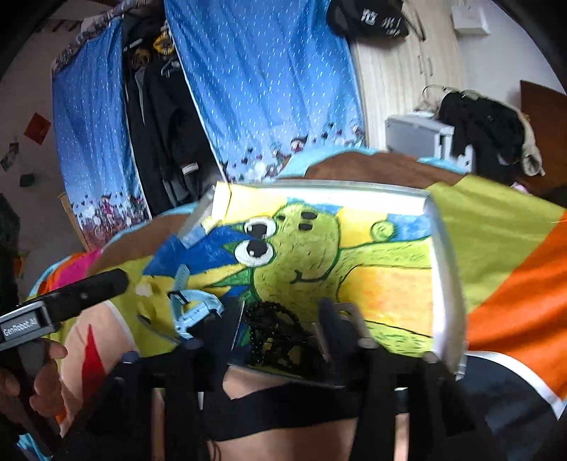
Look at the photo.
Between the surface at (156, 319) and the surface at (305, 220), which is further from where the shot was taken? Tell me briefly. The surface at (305, 220), by depth.
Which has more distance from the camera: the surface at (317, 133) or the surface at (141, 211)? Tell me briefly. The surface at (141, 211) is further away.
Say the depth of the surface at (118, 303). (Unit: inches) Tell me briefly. 10 inches.
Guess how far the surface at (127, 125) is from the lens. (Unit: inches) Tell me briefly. 28 inches, roughly.
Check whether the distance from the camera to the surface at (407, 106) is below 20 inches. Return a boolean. False
